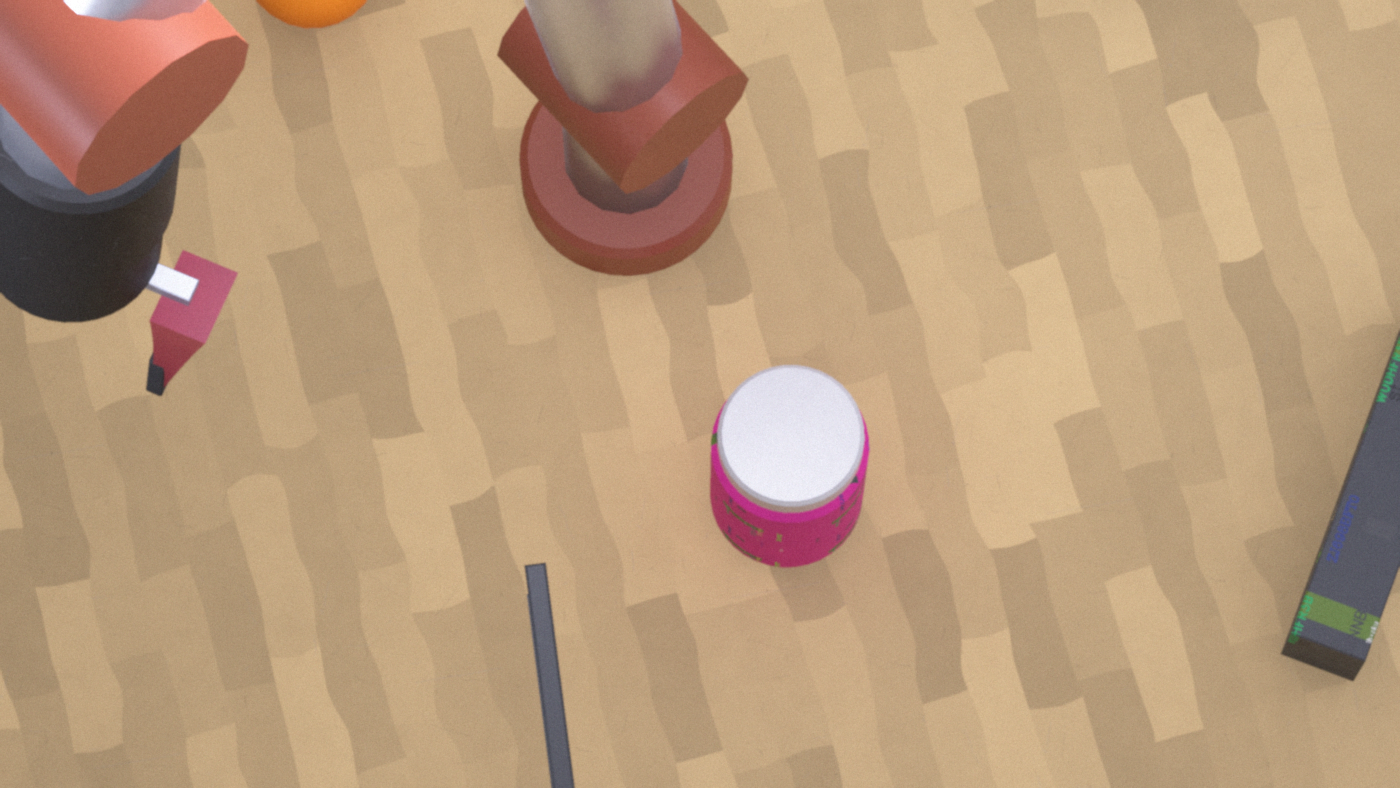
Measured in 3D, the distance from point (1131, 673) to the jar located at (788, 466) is 0.7 ft.
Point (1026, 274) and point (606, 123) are 0.9 ft apart.
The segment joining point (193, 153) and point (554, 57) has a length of 1.0 ft.
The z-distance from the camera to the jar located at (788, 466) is 7.4 ft.
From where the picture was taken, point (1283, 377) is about 7.8 ft away.
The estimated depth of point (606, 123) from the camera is 7.2 ft.
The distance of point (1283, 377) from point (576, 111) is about 1.2 ft.
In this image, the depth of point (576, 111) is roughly 7.3 ft.
